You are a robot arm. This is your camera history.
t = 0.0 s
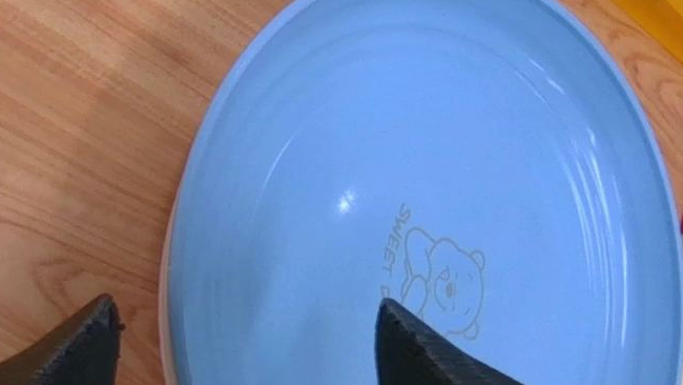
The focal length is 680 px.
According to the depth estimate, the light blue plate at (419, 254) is 0.23 m from the camera.
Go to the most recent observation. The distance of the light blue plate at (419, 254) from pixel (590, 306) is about 0.07 m.
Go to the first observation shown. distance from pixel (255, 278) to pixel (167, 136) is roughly 0.06 m
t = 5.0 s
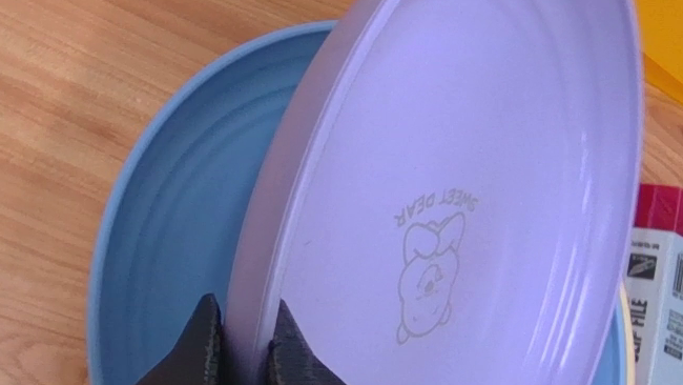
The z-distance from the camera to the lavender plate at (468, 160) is 0.18 m.
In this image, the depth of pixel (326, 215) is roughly 0.15 m.
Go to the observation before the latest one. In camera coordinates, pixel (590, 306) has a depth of 0.25 m.
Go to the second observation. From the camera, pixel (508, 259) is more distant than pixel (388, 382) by 0.03 m.
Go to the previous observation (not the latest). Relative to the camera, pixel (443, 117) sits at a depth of 0.23 m.
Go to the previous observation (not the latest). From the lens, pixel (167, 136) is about 0.22 m away.
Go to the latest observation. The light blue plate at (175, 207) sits 0.21 m from the camera.
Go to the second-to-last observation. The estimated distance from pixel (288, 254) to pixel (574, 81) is 0.12 m.
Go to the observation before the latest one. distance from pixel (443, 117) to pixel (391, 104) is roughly 0.02 m
